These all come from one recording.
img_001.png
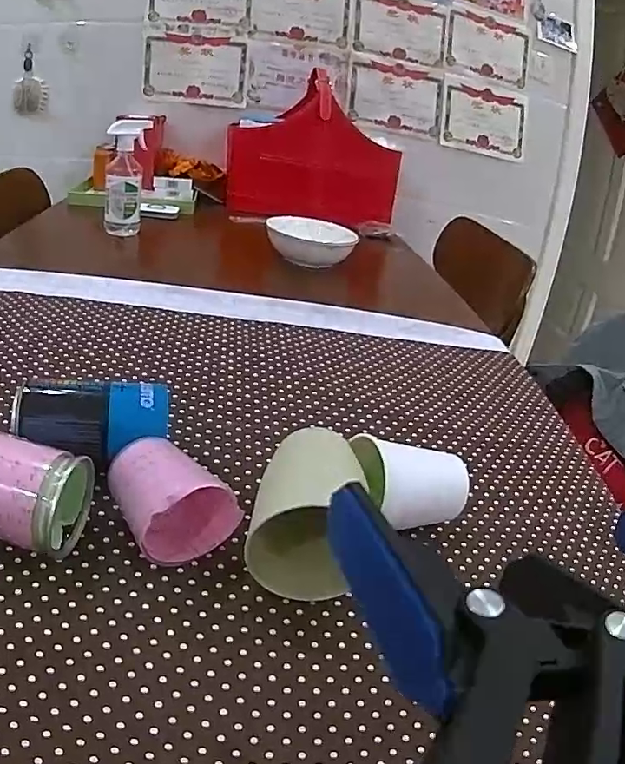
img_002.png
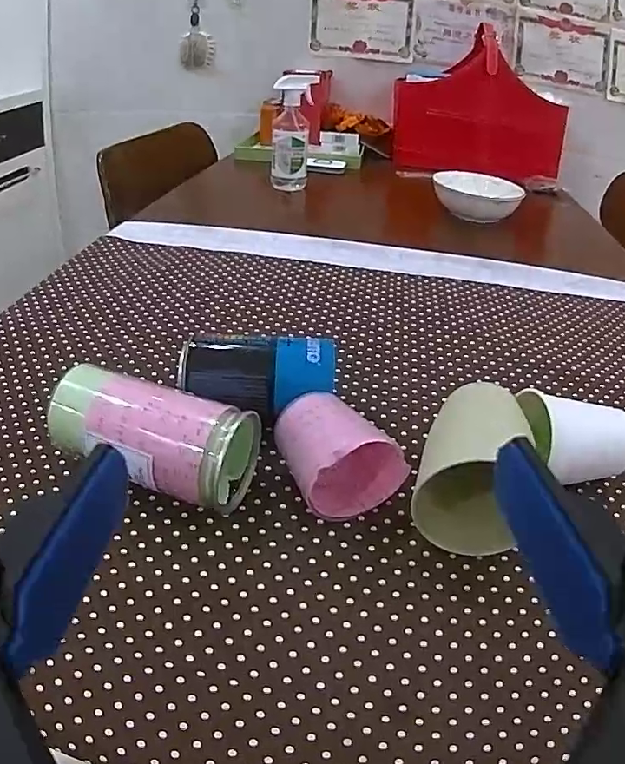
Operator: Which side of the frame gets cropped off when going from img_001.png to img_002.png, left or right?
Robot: Right
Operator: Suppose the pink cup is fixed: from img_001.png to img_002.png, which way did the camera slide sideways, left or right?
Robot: Left
